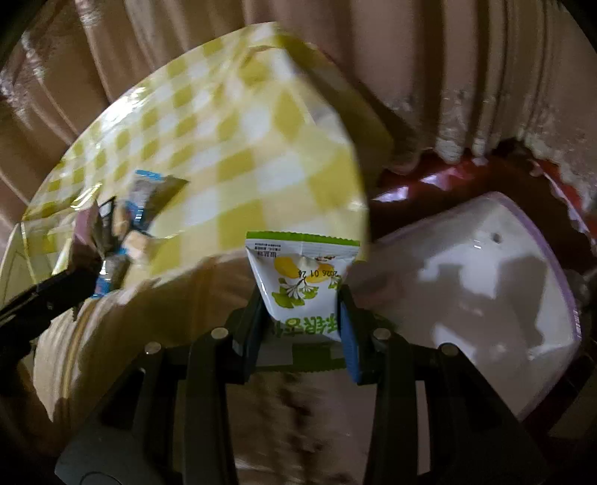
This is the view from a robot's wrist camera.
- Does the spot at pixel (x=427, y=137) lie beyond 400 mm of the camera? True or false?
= True
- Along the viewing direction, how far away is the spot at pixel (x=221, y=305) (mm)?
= 138
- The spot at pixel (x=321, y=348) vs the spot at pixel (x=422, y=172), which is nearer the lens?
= spot at pixel (x=321, y=348)
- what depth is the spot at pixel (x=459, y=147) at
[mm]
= 763
